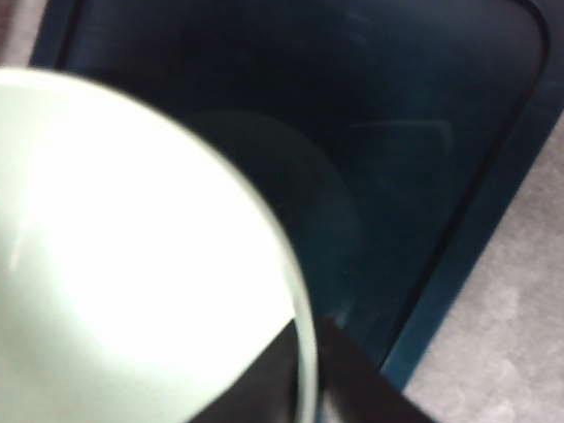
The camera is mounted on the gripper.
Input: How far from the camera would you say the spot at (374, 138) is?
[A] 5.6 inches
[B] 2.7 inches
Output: [A] 5.6 inches
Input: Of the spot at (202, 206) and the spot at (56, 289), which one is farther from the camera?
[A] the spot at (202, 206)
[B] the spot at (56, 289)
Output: [B] the spot at (56, 289)
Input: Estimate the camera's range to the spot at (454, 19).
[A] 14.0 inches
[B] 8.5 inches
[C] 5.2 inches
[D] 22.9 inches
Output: [C] 5.2 inches
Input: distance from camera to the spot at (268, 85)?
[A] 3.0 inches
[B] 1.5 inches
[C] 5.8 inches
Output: [C] 5.8 inches
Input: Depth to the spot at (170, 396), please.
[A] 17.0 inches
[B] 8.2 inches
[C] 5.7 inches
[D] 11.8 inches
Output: [C] 5.7 inches
